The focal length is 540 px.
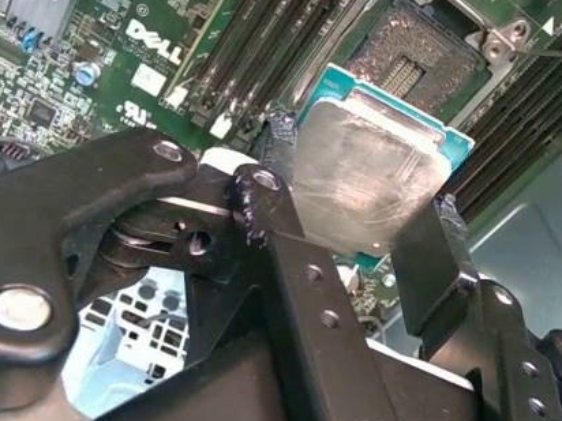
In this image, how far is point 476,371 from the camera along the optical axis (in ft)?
0.305

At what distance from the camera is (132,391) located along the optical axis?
258 millimetres

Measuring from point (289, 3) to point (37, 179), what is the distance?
17.4 centimetres

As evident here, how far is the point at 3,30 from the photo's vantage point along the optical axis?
0.248 m

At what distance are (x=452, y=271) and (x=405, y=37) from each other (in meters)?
0.142

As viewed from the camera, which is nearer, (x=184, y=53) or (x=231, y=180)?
(x=231, y=180)

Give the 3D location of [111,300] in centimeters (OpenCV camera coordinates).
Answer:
(-10.2, 5.5, 33.5)

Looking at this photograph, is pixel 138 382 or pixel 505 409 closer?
pixel 505 409

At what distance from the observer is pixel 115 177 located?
9.0 centimetres

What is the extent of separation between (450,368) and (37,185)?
0.258 ft

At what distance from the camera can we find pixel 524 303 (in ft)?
0.783

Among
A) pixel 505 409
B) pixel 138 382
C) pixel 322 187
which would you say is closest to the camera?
pixel 505 409

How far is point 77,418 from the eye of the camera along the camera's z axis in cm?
6.3

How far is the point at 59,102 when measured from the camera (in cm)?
26.6

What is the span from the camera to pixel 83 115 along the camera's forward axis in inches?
10.60

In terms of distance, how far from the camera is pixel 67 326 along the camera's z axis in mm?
63

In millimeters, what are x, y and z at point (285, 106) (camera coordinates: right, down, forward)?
(3, -49, 259)

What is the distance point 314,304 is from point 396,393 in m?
0.019

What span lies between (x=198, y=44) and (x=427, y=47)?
0.325 ft

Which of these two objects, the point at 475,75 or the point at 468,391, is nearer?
the point at 468,391

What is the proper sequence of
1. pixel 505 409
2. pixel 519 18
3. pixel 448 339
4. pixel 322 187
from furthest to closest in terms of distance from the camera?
pixel 519 18 → pixel 322 187 → pixel 448 339 → pixel 505 409

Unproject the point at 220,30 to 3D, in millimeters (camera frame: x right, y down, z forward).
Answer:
(-25, -75, 229)

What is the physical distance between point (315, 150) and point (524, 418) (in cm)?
8.3
